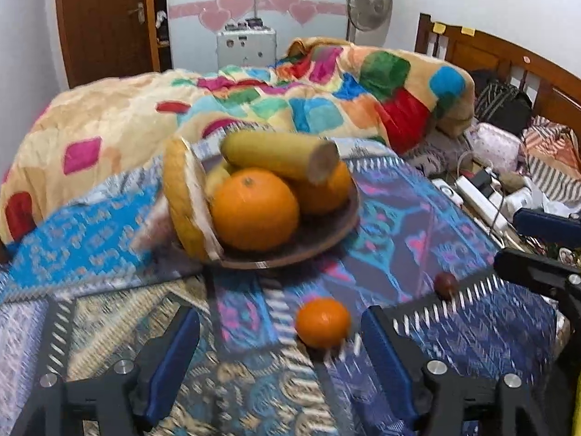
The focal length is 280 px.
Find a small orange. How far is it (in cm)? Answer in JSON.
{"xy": [323, 323], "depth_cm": 15.7}
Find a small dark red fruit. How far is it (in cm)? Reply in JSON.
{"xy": [446, 285], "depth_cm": 19.1}
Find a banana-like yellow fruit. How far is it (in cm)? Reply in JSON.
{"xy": [281, 155], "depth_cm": 20.2}
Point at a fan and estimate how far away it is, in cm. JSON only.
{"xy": [370, 1], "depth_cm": 121.8}
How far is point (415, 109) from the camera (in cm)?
56.1
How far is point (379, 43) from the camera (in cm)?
161.1
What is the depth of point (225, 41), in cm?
136.4
